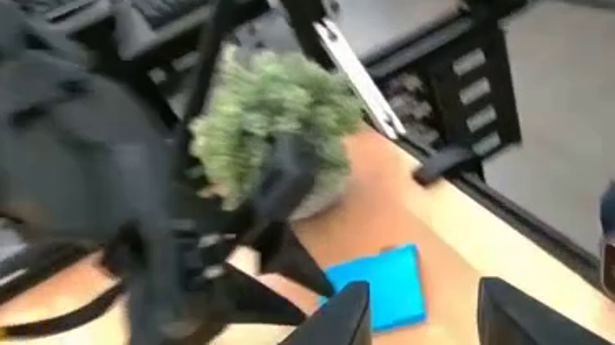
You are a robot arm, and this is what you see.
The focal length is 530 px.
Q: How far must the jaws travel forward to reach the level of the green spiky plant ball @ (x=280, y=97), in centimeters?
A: Around 31.4 cm.
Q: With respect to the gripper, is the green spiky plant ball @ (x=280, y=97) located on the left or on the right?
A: Left.
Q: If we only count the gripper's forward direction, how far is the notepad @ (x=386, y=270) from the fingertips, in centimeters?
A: Around 26.5 cm.
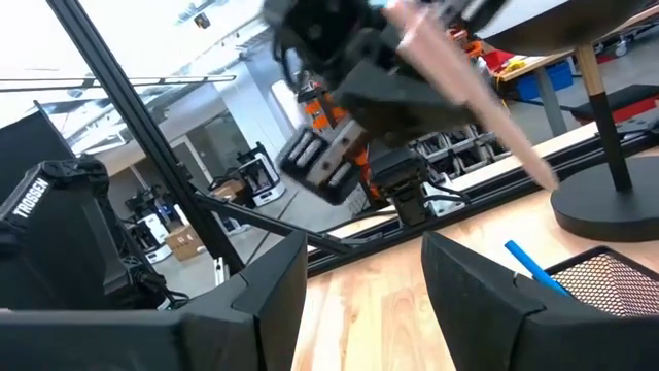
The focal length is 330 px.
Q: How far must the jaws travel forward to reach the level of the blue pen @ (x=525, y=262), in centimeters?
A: Around 9.7 cm.
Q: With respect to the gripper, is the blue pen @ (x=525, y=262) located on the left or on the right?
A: Right.
